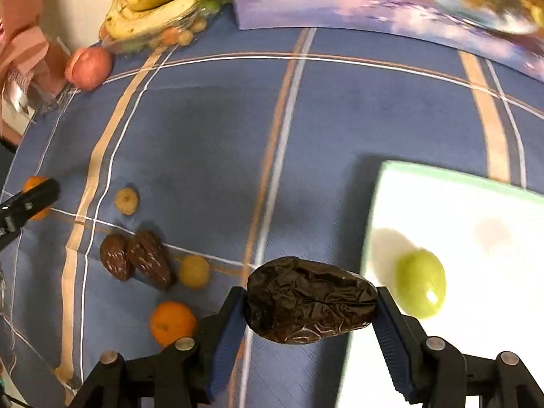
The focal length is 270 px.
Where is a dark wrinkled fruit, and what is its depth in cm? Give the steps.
Position in the image: (299, 301)
Endpoints: (248, 295), (375, 309)
Span in pixels = sqrt((375 - 248)^2 + (309 - 295)^2) = 128 px
Real span ≈ 5.0 cm
Distance = focal length * real span / span in pixels = 270 * 5.0 / 128 = 10.5 cm
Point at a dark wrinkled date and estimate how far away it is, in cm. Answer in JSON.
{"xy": [113, 247], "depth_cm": 19.4}
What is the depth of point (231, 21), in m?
0.299
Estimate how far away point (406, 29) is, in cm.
25.2
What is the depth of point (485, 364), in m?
0.061
